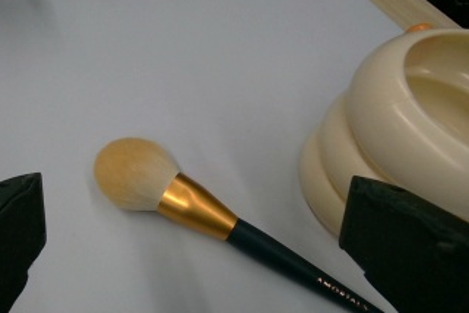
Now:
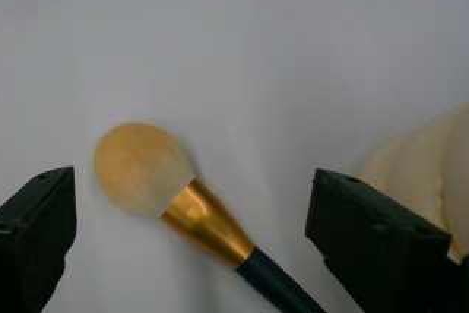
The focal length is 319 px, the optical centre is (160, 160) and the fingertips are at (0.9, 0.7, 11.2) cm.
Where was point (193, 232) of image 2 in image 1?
[185, 214]
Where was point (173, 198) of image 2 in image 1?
[163, 190]
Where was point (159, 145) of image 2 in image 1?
[146, 153]
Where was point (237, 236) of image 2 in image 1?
[222, 211]
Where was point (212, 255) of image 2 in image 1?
[204, 230]
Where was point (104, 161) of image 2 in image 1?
[103, 169]
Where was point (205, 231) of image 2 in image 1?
[195, 212]
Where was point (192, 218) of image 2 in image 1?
[182, 203]
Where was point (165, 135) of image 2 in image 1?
[151, 144]
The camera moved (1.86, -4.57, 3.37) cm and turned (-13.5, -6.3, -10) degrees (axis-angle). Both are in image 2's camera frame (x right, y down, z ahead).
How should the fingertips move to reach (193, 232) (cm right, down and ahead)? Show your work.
In image 1: (185, 214)
Lens distortion: small
Corrected for the turn = (185, 214) rotated by (13.5, 6.3, 10) degrees = (217, 145)
Parallax in y = 145 − 232 = -87 px
Pixels from centre = 145 − 160 = -15 px
Depth = (focal length × move down − pixels from centre × move ahead) / parallax = (319 × (-4.57) − (-15) × 3.37) / (-87) = (-1457.83 − (-50.55)) / (-87) = -1407.28 / (-87) = 16.2 cm
Right of the camera = (x − centre x) × depth / focal length = (193 − 160) × 16.2 / 319 = 1.7 cm
Down from the camera = (y − centre y) × depth / focal length = (232 − 160) × 16.2 / 319 = 3.7 cm
From the fingertips = (right, down, depth) − fingertips = (1.7, 3.7, 16.2) − (0.9, 0.7, 11.2) = (0.8, 3.0, 5.0) cm
Between the fingers? no
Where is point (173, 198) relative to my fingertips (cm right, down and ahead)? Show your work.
In image 1: (163, 190)
Lens distortion: small
Corrected for the turn = (163, 190) rotated by (13.5, 6.3, 10) degrees = (200, 118)
Parallax in y = 118 − 198 = -80 px
Pixels from centre = 118 − 160 = -42 px
Depth = (focal length × move down − pixels from centre × move ahead) / parallax = (319 × (-4.57) − (-42) × 3.37) / (-80) = (-1457.83 − (-141.54)) / (-80) = -1316.29 / (-80) = 16.5 cm
Right of the camera = (x − centre x) × depth / focal length = (173 − 160) × 16.5 / 319 = 0.7 cm
Down from the camera = (y − centre y) × depth / focal length = (198 − 160) × 16.5 / 319 = 2.0 cm
From the fingertips = (right, down, depth) − fingertips = (0.7, 2.0, 16.5) − (0.9, 0.7, 11.2) = (-0.2, 1.3, 5.3) cm
Between the fingers? no
